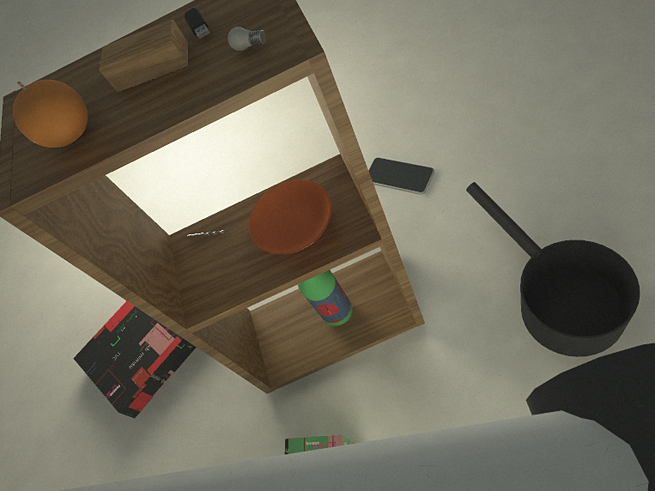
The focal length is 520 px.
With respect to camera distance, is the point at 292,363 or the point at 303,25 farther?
the point at 292,363

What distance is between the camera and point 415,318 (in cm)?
92.0

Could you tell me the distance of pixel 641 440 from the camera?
20.1cm

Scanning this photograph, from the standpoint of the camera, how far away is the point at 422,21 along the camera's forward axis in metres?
1.370

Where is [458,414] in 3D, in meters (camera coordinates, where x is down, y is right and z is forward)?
(0.280, 0.218, 0.856)

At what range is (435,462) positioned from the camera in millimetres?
200

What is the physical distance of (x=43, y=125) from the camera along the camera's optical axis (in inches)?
17.49

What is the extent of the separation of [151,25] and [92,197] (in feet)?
0.695

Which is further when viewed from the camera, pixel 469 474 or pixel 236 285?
pixel 236 285

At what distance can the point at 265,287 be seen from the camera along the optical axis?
2.328 ft

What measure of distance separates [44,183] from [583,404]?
45.6cm

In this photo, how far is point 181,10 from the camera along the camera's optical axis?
0.545m

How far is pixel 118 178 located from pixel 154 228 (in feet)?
2.425

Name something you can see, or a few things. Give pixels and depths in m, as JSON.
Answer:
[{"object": "phone", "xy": [401, 175], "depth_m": 1.128}, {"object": "bulb", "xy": [245, 38], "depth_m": 0.462}, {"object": "bottle", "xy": [327, 298], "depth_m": 0.892}, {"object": "block", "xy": [144, 56], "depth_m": 0.475}]

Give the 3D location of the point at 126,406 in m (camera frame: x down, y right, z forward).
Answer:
(0.310, -0.387, 0.998)

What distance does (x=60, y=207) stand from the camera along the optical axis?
54.4 cm

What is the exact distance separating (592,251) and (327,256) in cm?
46.4

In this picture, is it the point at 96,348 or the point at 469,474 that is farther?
the point at 96,348
